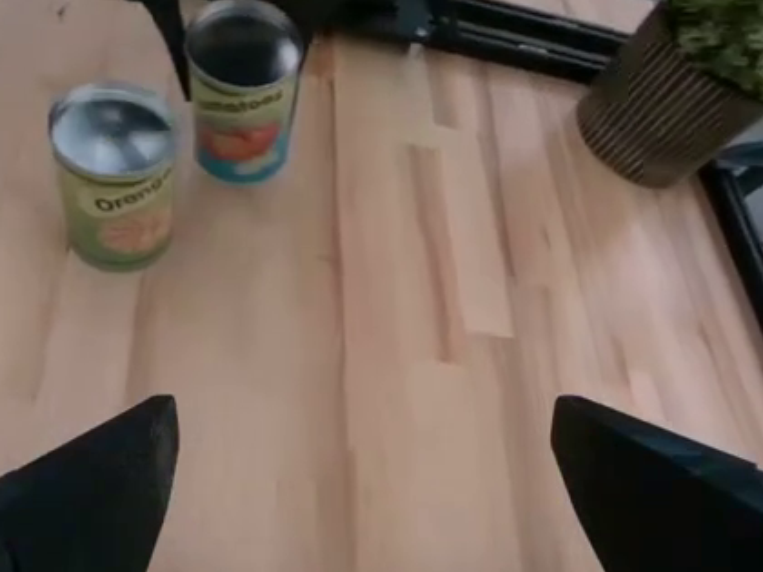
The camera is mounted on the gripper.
To fit around the silver lid seen at column 111, row 124, the fingers should spread 6.3cm.
The estimated depth of the silver lid seen at column 111, row 124 from the camera is 31.1cm.
